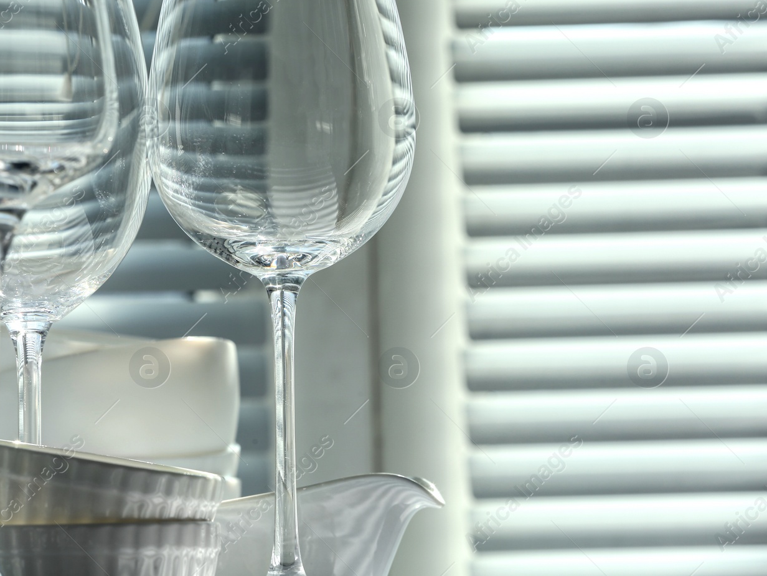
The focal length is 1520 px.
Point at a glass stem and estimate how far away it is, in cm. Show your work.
Location: (28, 376)
Edge pixels: (28, 321), (32, 444)
Size in pixels = sqrt((32 - 28)^2 + (444 - 321)^2) = 123 px
Real size ≈ 4.4 cm
Distance = focal length * real size / size in pixels = 1520 * 4.4 / 123 = 54.4 cm
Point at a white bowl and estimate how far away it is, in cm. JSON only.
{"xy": [80, 391], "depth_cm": 61.9}
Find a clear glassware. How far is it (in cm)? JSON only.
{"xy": [65, 222], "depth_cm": 52.5}
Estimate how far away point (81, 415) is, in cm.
62.1
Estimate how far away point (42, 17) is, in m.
0.424
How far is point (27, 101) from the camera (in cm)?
41.8
